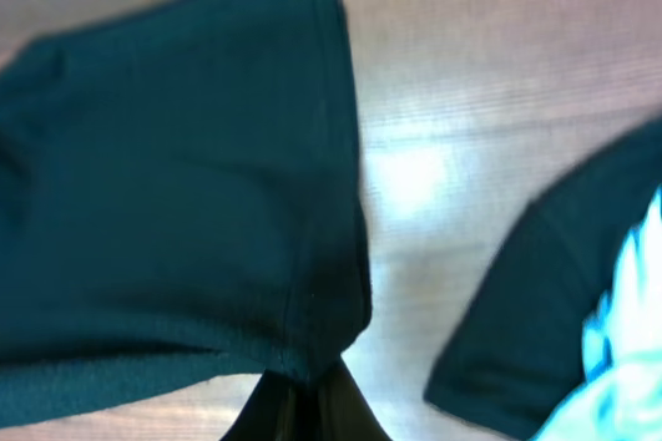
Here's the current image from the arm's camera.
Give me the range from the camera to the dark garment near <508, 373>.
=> around 30 cm
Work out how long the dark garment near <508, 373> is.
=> around 25 cm
